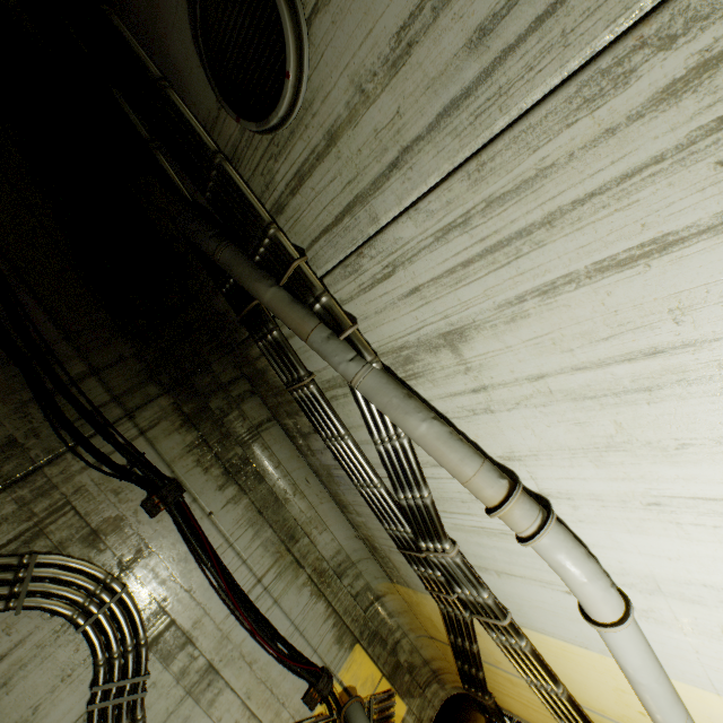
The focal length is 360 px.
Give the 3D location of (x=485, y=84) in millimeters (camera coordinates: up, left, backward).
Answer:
(1138, -508, -1483)

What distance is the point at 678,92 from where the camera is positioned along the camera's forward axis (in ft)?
3.89

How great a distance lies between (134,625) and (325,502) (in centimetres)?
225

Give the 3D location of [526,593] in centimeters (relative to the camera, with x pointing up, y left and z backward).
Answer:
(-202, -144, -315)

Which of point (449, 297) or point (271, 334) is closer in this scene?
point (449, 297)

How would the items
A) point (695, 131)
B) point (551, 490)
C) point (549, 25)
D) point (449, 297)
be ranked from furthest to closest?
point (551, 490) > point (449, 297) > point (549, 25) > point (695, 131)

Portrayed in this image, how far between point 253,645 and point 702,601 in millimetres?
4208

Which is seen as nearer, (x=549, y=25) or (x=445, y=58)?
(x=549, y=25)

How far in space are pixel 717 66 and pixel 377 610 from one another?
238 inches

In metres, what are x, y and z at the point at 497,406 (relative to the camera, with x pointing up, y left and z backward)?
(-0.28, -0.86, -2.29)

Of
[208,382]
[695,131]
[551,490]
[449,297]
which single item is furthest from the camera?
[208,382]

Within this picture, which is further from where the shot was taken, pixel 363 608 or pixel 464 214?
pixel 363 608

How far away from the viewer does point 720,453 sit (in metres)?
1.66

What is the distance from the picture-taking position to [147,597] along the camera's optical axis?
12.0ft

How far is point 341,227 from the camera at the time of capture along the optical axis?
7.59 feet

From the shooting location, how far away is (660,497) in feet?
6.39

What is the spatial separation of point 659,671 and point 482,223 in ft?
10.3

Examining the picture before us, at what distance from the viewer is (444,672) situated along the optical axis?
5.34 meters

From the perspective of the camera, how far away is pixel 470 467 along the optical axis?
7.89ft

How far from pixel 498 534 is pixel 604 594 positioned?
2.64 feet

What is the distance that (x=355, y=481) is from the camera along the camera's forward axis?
12.5 ft

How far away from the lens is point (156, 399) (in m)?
4.12

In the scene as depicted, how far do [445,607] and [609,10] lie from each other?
15.8ft
